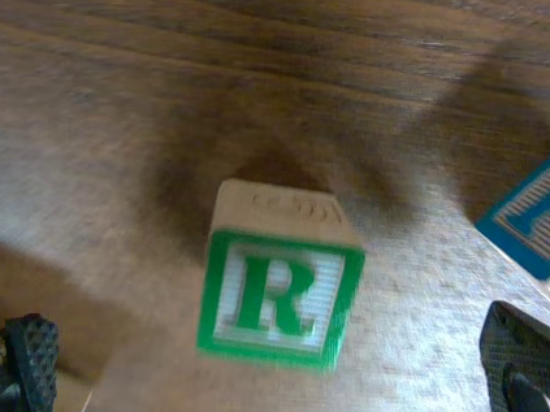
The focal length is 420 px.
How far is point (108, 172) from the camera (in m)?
0.107
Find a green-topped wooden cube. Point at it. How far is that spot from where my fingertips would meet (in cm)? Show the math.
Where the fingertips would meet: at (251, 336), depth ≈ 9.5 cm
Green-topped wooden cube: at (285, 246), depth ≈ 7.9 cm
Ahead = object depth - fingertip depth = 7.9 - 9.5 = -1.6 cm
Right of the fingertips ≈ 0.6 cm
Down from the fingertips ≈ -2.3 cm
Total distance = sqrt(ahead^2 + right^2 + down^2) = sqrt((-1.6)^2 + 0.6^2 + (-2.3)^2) = 2.9 cm
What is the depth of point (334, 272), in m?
0.081
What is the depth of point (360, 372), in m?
0.127
